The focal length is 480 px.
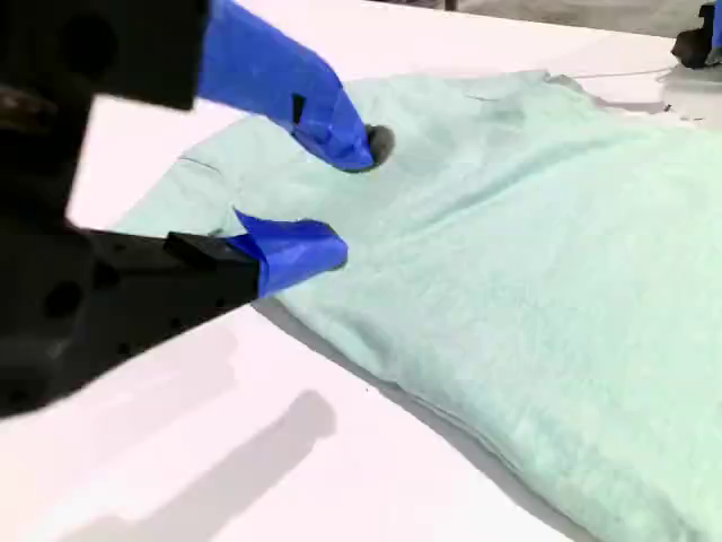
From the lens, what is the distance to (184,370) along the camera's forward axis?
0.149m

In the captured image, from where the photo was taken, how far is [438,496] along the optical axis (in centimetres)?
12.0

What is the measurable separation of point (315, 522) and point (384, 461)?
0.87 inches

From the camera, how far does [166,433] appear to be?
13.4 centimetres

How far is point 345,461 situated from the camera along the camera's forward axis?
127 mm

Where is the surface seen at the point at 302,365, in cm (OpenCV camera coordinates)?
(-2.6, 3.5, 15.0)

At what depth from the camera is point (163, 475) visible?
0.126 metres

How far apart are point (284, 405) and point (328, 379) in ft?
0.048

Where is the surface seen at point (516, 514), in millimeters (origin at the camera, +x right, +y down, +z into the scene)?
(30, 65, 116)

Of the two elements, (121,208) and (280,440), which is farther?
(121,208)

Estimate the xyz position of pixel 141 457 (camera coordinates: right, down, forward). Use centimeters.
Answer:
(-6.4, 5.7, 13.0)

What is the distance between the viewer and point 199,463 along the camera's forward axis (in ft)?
0.420

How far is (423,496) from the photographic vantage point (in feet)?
0.393

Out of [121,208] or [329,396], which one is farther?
[121,208]

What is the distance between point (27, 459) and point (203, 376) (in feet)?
0.150

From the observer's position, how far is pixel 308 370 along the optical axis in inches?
5.84

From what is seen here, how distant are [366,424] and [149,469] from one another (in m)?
0.056

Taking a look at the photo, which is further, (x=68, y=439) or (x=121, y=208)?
(x=121, y=208)

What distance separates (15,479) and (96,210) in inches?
5.19

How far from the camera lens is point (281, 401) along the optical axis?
14.0cm

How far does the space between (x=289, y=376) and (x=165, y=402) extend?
35 millimetres
